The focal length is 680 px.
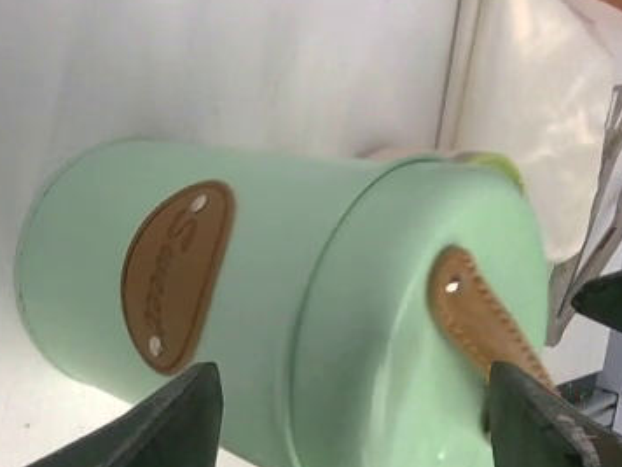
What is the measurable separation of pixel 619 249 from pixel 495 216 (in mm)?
671

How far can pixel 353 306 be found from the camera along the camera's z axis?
6.11 inches

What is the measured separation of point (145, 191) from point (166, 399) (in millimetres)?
115

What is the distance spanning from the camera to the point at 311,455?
0.16m

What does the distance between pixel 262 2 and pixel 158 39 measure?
0.06m

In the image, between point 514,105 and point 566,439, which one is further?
point 514,105

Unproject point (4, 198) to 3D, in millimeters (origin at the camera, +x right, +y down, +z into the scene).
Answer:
(-106, -12, 245)

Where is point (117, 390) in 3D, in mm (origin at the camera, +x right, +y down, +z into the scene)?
(-64, 53, 228)

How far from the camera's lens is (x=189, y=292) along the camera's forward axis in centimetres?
18.4

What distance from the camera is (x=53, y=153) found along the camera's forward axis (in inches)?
10.09

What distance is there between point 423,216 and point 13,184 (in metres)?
0.16

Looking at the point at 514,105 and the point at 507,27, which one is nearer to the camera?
the point at 507,27

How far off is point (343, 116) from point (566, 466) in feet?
1.00

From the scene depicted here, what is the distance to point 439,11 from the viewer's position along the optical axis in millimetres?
426

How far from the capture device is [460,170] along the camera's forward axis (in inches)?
6.97

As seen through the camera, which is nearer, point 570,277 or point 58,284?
point 58,284

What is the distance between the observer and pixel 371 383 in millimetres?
153

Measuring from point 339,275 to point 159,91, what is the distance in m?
0.16

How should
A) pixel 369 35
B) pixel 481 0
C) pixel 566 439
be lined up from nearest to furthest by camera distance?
pixel 566 439 < pixel 369 35 < pixel 481 0

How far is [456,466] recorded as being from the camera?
183mm

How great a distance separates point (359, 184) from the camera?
0.567 ft

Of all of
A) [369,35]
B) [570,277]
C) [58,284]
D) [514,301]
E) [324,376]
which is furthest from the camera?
[570,277]

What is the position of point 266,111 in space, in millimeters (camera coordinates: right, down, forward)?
(-20, -57, 331)
